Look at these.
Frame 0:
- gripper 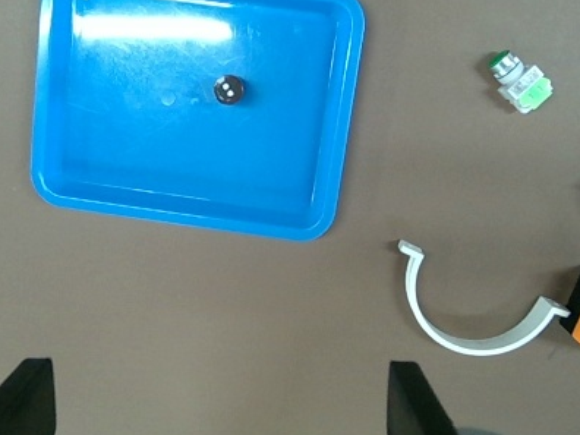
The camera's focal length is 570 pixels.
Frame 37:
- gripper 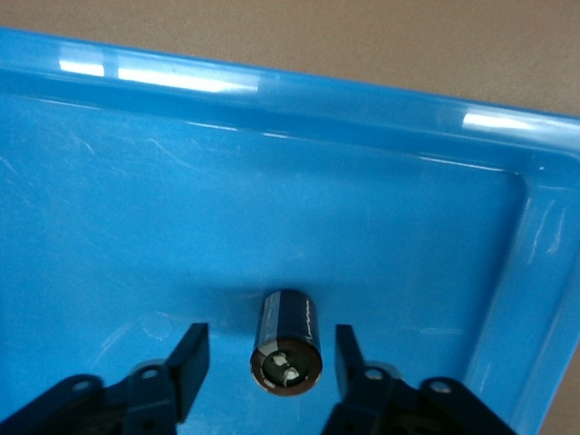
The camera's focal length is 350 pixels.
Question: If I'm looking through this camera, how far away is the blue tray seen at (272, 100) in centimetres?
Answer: 12.9 cm

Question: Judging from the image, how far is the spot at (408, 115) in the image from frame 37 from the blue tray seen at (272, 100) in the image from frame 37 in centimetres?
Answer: 5.0 cm

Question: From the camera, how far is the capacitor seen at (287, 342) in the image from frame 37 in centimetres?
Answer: 14.0 cm

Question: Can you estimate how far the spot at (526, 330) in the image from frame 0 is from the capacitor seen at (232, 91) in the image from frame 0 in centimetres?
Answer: 41.3 cm

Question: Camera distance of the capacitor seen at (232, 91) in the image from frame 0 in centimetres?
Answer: 56.1 cm

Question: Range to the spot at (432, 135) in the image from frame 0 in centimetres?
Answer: 61.7 cm

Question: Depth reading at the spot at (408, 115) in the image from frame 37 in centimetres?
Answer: 12.9 cm

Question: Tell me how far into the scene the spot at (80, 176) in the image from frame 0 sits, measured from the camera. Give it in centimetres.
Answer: 62.6 cm

